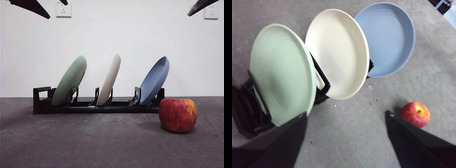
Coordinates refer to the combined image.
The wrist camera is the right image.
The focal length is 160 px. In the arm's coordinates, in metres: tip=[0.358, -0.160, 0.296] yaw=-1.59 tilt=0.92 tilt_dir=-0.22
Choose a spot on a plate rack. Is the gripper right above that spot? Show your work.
Plate rack: pixel (248, 112)
Spot straight below the gripper: (315, 160)
Gap right in the picture ~ -0.154 m
Gap up in the picture ~ 0.087 m
Picture right, in the arm's axes = (cos(yaw), sin(yaw)) = (cos(-1.59), sin(-1.59)) = (-0.019, -1.000)
Picture up, in the arm's axes = (-sin(yaw), cos(yaw)) = (1.000, -0.019)
Move = gap right * picture right + gap up * picture up = -0.154 * (-0.019, -1.000) + 0.087 * (1.000, -0.019) = (0.090, 0.152) m
New position = tip + move = (0.358, -0.160) + (0.090, 0.152) = (0.448, -0.008) m
Length of the move = sqrt(0.090**2 + 0.152**2) = 0.177 m
Lined up (within 0.02 m)? 0.177 >= 0.02, so no
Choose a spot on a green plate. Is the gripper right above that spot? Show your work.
Green plate: pixel (281, 74)
Spot straight below the gripper: (315, 160)
Gap right in the picture ~ -0.096 m
Gap up in the picture ~ 0.157 m
Picture right, in the arm's axes = (cos(yaw), sin(yaw)) = (cos(-1.59), sin(-1.59)) = (-0.019, -1.000)
Picture up, in the arm's axes = (-sin(yaw), cos(yaw)) = (1.000, -0.019)
Move = gap right * picture right + gap up * picture up = -0.096 * (-0.019, -1.000) + 0.157 * (1.000, -0.019) = (0.159, 0.093) m
New position = tip + move = (0.358, -0.160) + (0.159, 0.093) = (0.517, -0.067) m
Length of the move = sqrt(0.159**2 + 0.093**2) = 0.184 m
Lined up (within 0.02 m)? 0.184 >= 0.02, so no
